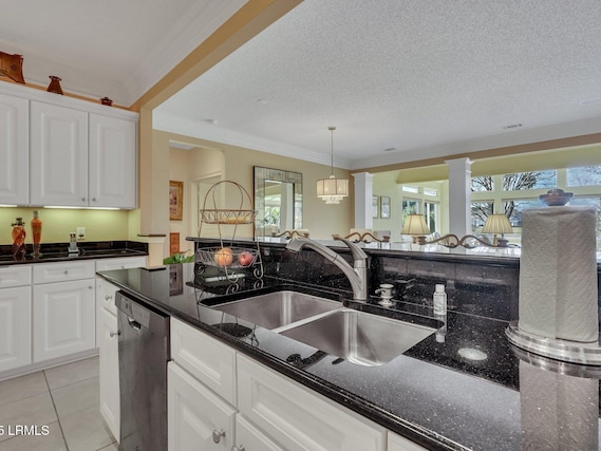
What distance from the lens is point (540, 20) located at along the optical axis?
229 cm

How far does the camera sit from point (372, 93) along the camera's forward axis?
11.7ft

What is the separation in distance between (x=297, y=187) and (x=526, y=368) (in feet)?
18.1

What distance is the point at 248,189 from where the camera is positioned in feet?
17.3

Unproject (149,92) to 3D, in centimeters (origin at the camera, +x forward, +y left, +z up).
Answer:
(306, 146, 129)

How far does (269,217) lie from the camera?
5532 mm

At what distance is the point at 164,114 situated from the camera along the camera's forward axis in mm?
4211

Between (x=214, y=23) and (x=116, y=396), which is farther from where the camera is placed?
(x=214, y=23)

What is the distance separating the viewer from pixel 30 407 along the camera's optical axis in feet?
6.64

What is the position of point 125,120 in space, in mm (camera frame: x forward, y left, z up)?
(3152, 1752, 1045)

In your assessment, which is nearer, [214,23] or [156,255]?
[214,23]

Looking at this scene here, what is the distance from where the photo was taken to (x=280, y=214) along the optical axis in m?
5.71

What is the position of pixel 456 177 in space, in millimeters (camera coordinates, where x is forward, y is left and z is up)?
(5718, -2862, 870)

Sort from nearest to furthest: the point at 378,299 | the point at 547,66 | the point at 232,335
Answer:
the point at 232,335 < the point at 378,299 < the point at 547,66

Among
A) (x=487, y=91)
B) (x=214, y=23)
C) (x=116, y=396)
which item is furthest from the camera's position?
(x=487, y=91)

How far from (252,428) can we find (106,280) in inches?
51.4

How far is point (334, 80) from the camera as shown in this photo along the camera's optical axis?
325 centimetres

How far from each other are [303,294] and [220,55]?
1.87 meters

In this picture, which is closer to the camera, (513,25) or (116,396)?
(116,396)

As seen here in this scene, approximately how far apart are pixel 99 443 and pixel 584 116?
6.28m

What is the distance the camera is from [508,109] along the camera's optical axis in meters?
4.02

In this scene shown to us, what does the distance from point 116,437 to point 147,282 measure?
79cm

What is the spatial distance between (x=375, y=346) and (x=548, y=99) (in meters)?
4.24
